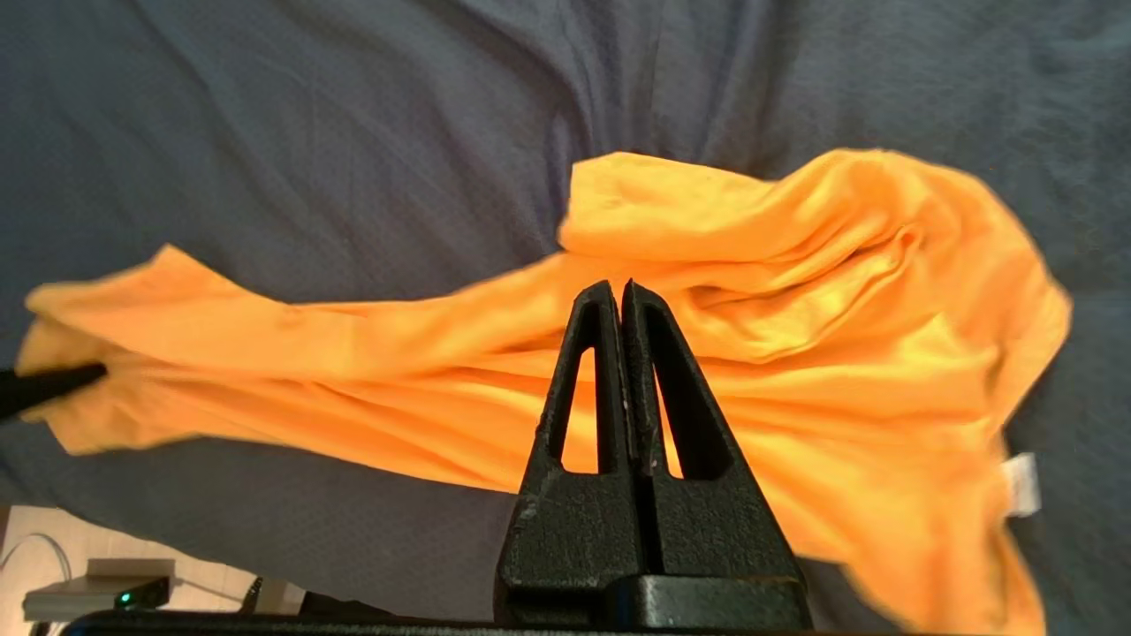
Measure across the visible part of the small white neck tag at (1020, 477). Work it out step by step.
Physical size ≈ 2.9 cm
Opposite edges: (1018, 453), (1024, 517)
Apparent size = √((1024 − 1018)² + (517 − 453)²) = 64 px
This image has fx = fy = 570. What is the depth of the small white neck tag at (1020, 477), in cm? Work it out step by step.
Depth = focal length × physical size / apparent size = 570 × 2.9 / 64 = 25.8 cm
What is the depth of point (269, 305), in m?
0.363
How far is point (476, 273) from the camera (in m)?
0.334
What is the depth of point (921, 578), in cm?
24.0
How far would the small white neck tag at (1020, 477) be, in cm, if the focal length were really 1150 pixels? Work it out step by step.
Depth = focal length × physical size / apparent size = 1150 × 2.9 / 64 = 52.1 cm
